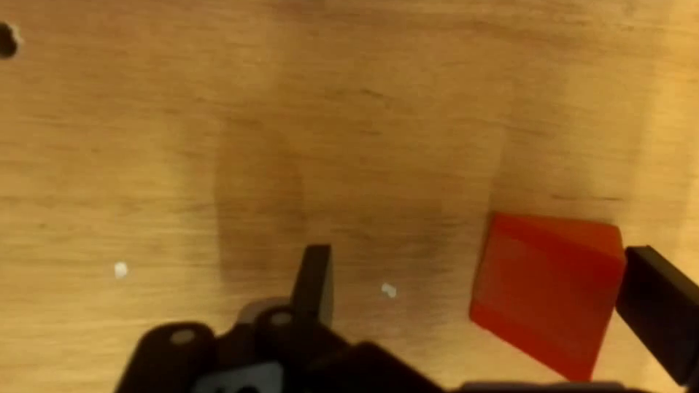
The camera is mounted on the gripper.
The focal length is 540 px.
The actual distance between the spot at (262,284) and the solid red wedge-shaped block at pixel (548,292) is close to 8.9 cm.
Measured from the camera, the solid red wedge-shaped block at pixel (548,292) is 15.8 cm away.
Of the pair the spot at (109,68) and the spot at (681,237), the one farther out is the spot at (681,237).
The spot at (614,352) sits 19.3 cm from the camera.
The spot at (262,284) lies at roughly 17.2 cm from the camera.
